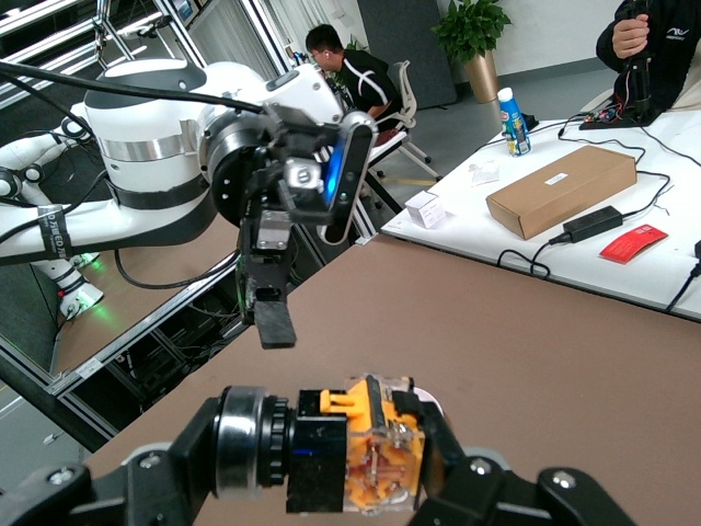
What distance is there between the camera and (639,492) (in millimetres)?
502

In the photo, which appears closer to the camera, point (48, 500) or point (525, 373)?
point (48, 500)

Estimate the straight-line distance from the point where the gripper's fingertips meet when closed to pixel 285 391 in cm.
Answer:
82.1

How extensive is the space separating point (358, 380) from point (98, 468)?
116.1 centimetres

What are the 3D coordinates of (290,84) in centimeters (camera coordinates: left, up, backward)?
(5.1, 14.7, -34.6)

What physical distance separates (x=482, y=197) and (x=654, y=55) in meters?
0.648

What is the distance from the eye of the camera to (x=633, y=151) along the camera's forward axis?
1073 millimetres

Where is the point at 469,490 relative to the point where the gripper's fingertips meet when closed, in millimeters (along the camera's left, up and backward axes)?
(-39, 5, 62)

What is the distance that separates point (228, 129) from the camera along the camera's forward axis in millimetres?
326

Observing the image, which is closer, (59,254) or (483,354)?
(59,254)

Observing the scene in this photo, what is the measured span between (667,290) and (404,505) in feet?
2.493

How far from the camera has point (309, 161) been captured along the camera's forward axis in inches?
11.24

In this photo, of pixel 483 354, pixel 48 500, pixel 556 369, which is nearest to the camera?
pixel 48 500

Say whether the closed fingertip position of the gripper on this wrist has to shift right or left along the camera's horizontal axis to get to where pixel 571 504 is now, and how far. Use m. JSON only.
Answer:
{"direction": "right", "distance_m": 0.060}

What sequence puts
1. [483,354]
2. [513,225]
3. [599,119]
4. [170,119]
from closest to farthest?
[170,119]
[483,354]
[513,225]
[599,119]

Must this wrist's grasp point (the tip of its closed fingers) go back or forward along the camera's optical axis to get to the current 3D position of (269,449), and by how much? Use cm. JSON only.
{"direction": "back", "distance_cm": 3.5}

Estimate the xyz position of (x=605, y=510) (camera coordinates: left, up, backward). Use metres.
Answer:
(-0.056, -0.055, -0.094)

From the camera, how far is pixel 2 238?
0.403 m

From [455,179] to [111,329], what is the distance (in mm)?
1479

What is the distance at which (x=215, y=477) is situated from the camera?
5.20 inches

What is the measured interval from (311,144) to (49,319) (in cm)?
230.7

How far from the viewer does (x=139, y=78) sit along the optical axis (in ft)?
1.163

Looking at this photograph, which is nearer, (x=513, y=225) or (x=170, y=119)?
(x=170, y=119)

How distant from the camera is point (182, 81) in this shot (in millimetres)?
362

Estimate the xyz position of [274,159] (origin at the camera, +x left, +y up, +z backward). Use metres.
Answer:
(0.056, 0.075, -0.300)

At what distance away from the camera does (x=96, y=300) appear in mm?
2122
